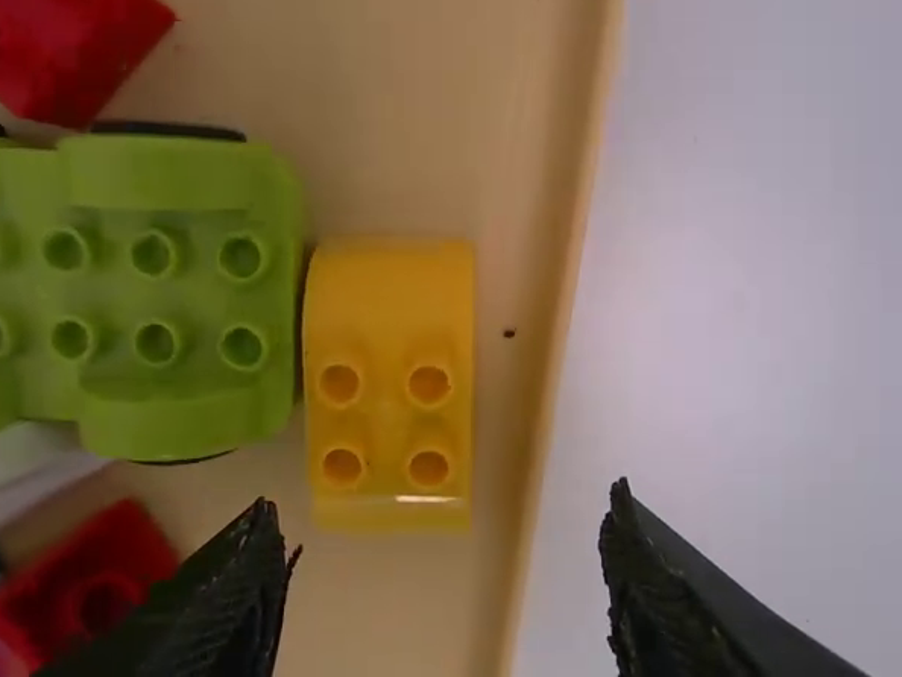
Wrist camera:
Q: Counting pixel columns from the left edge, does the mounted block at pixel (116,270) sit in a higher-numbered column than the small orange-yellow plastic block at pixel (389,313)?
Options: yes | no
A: no
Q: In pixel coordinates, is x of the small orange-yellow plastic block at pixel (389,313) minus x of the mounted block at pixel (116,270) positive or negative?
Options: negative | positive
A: positive
